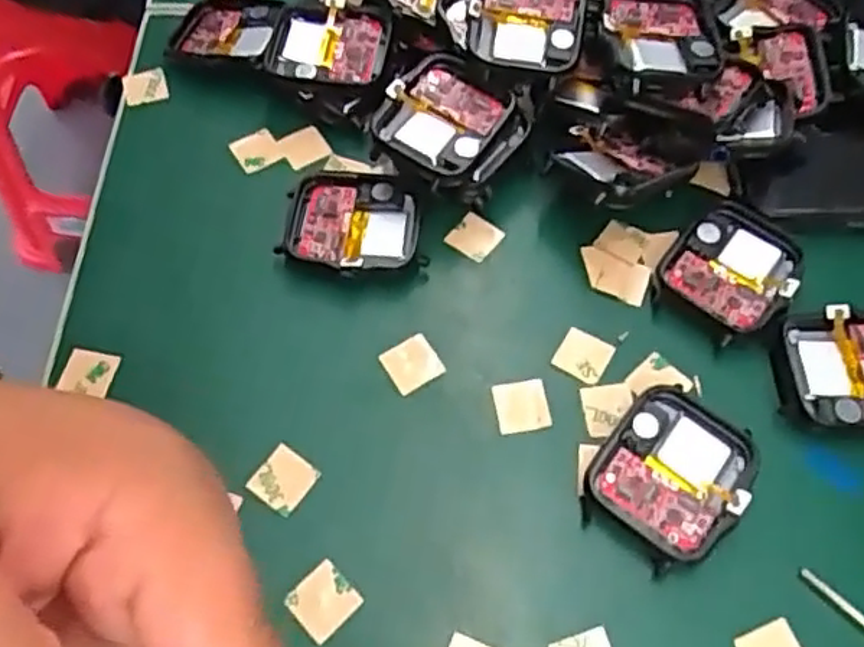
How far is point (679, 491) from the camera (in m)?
0.23
